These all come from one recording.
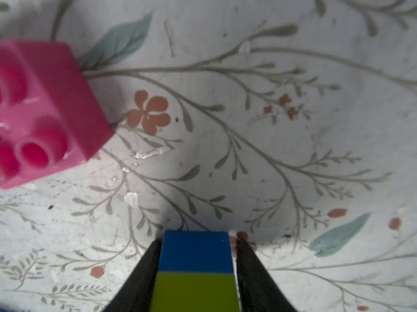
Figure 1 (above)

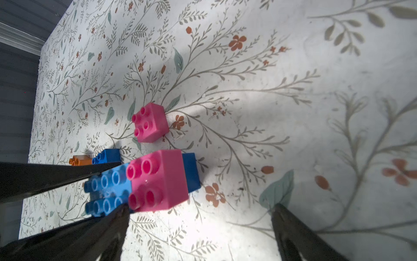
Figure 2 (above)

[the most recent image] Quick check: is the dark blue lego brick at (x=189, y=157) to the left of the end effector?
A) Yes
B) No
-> A
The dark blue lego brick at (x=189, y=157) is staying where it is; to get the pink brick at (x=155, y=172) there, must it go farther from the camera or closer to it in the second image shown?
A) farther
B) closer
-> A
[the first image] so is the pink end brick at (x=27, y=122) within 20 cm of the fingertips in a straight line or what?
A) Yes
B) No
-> A
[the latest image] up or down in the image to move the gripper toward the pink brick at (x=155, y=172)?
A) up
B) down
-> A
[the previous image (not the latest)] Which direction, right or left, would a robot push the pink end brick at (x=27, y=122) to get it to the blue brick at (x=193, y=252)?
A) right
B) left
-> A
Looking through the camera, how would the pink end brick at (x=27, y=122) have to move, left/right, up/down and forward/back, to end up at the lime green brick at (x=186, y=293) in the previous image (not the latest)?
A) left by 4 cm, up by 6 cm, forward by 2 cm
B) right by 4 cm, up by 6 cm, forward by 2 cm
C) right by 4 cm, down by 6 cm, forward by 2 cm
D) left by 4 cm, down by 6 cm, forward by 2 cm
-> C
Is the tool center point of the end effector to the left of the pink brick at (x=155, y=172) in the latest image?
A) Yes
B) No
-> B
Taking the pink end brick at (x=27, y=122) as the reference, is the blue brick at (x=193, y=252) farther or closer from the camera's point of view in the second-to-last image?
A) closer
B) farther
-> B
